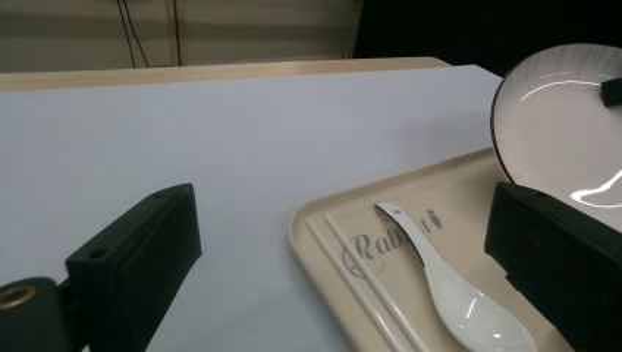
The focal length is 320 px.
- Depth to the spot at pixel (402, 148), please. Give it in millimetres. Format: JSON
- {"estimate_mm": 341}
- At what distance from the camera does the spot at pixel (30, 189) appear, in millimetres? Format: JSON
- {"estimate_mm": 213}
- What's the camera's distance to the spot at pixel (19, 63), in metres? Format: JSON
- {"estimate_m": 1.092}
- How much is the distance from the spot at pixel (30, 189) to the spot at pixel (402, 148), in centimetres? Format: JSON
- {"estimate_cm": 31.7}
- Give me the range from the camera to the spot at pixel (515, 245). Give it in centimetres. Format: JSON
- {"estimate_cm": 8.0}
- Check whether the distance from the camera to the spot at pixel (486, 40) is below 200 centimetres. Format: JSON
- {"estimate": true}
